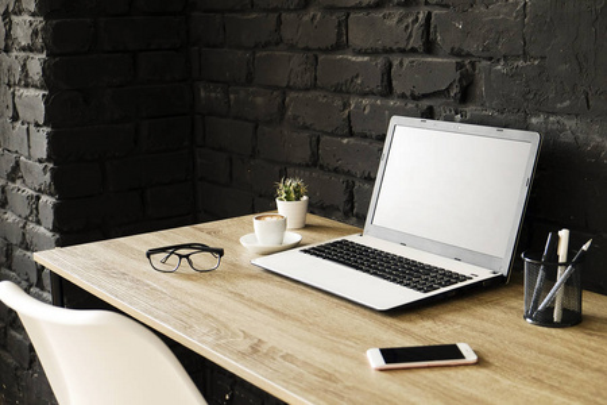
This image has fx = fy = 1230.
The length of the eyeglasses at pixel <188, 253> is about 0.12 m.
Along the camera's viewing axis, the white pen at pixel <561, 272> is 1.72 m out.
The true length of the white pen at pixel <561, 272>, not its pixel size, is 0.13 m.
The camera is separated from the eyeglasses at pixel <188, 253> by 2.05 m.
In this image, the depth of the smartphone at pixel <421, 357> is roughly 1.60 m.
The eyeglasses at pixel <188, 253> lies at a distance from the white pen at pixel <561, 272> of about 0.64 m.
